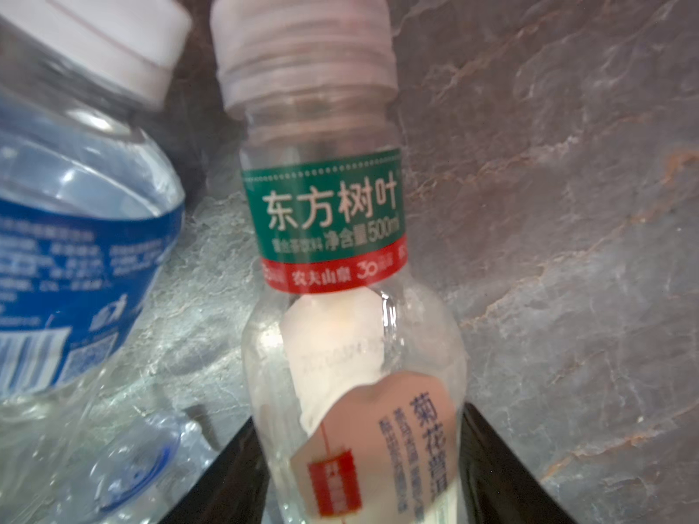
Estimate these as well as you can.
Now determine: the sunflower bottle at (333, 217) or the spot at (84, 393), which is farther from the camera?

the spot at (84, 393)

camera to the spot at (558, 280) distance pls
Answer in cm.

13.1 centimetres

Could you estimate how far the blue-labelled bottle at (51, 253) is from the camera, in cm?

5.8 centimetres

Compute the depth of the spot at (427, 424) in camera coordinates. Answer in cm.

7.3 centimetres

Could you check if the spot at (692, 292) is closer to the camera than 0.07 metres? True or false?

false

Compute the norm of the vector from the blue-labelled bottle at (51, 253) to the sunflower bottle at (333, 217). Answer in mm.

53 millimetres

